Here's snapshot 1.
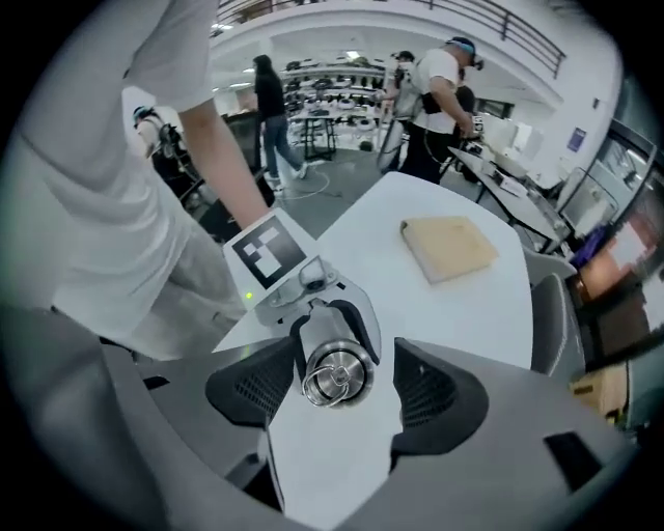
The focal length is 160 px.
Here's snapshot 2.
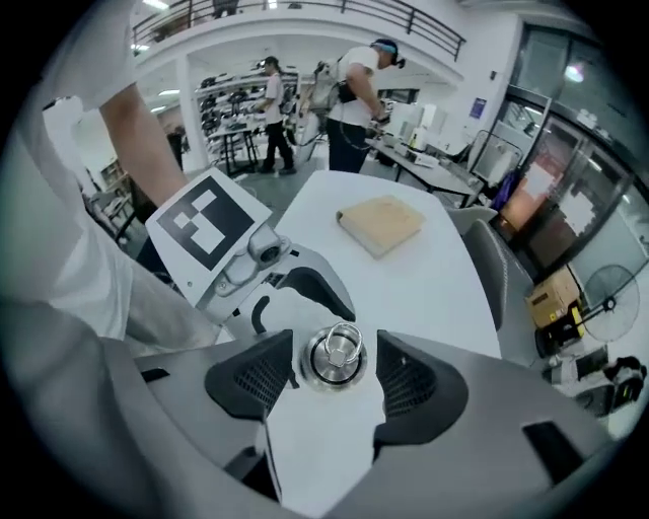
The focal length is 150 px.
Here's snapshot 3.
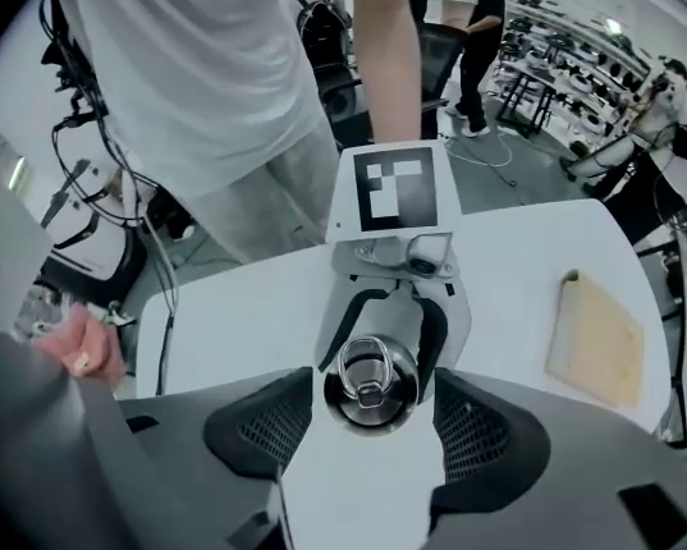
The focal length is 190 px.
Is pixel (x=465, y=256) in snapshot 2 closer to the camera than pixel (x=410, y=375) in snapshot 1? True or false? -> false
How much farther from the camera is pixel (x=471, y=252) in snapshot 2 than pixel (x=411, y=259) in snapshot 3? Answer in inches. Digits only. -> 13.5
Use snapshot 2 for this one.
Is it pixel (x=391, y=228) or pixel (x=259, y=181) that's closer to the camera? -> pixel (x=391, y=228)
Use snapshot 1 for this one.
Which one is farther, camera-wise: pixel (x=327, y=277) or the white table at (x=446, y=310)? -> white table at (x=446, y=310)
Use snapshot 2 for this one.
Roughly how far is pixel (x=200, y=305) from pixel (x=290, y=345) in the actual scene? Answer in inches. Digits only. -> 3.2
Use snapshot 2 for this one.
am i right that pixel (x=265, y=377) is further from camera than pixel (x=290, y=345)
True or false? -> false
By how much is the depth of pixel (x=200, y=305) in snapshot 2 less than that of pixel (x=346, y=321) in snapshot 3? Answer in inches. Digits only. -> 2.4
